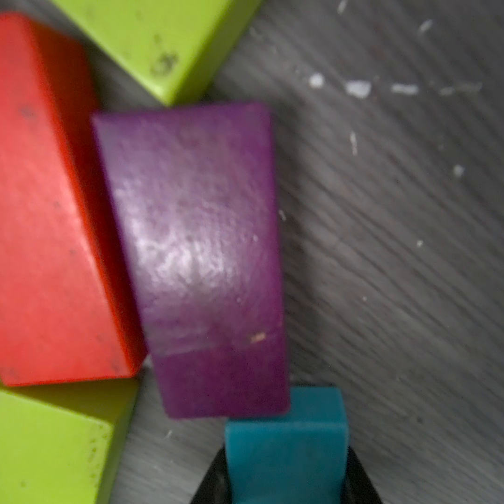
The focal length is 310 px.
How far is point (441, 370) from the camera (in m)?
0.083
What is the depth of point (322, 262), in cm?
7.3
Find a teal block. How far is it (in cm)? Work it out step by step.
Location: (285, 455)
Edge pixels: (229, 474), (344, 474)
Span in the image = 344 - 229 = 115 px
Physical span ≈ 2.9 cm
Depth = focal length · physical span / span in the image = 310 · 2.9 / 115 = 7.8 cm
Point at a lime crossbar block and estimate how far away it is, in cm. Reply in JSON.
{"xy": [51, 431], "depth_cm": 7.2}
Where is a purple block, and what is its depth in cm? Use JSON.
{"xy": [189, 162], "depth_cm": 5.2}
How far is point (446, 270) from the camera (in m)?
0.073
